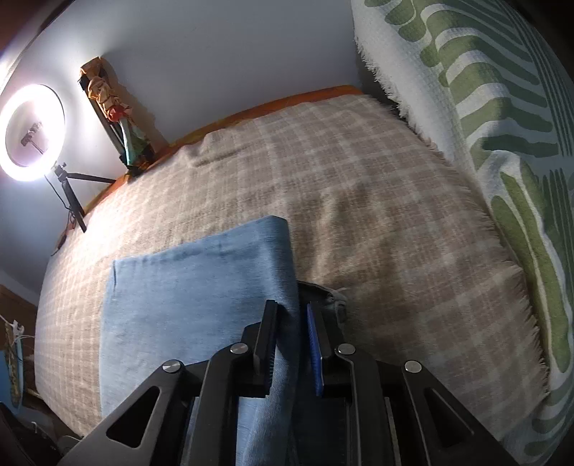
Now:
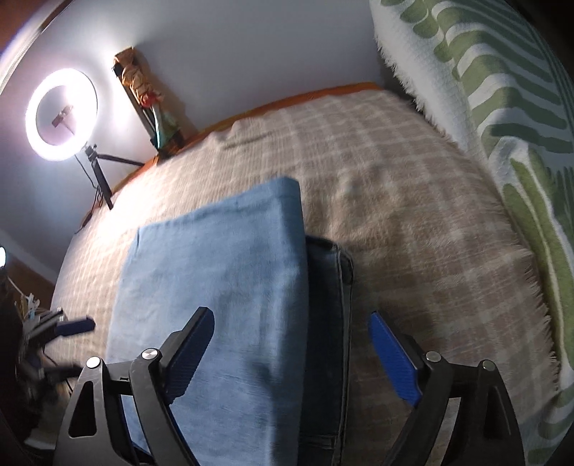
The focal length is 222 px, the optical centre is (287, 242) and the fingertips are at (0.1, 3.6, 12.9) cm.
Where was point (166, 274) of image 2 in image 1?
[150, 320]
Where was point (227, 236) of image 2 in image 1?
[212, 283]
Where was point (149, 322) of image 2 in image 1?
[139, 371]
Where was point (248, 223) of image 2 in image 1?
[234, 270]
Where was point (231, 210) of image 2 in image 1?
[214, 253]
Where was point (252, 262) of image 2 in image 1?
[242, 315]
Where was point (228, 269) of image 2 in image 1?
[217, 320]
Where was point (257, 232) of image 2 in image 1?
[246, 281]
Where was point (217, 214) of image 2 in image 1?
[199, 256]
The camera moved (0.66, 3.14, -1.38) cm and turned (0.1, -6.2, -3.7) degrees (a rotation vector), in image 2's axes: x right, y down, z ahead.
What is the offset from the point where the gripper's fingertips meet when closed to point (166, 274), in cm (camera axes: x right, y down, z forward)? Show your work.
In image 1: (150, 320)
Lens distortion: too large to triangulate
Depth by eye ≈ 18.4 cm
Right of the camera ≈ -11.3 cm
Down from the camera ≈ 3.0 cm
Offset = (right, down, depth) - fingertips = (-11.3, 3.0, 18.4) - (0.1, 3.6, 12.9) = (-11.4, -0.6, 5.5) cm
Between the fingers? no
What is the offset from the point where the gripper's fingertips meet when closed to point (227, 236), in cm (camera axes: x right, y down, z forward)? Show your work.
In image 1: (212, 283)
Lens distortion: small
Corrected for the turn = (212, 283) rotated by (-0.1, 6.2, 3.7) degrees = (235, 278)
Disparity in y = 278 - 236 = 42 px
Pixels from centre = 278 - 242 = 36 px
Depth = (focal length * move down - pixels from centre * move ahead) / disparity = (222 * 3.14 - 36 * (-1.38)) / 42 = (697.08 - (-49.68)) / 42 = 746.76 / 42 = 17.8 cm
Right of the camera ≈ -5.0 cm
Down from the camera ≈ -0.5 cm
Offset = (right, down, depth) - fingertips = (-5.0, -0.5, 17.8) - (0.1, 3.6, 12.9) = (-5.1, -4.1, 4.9) cm
Between the fingers? no
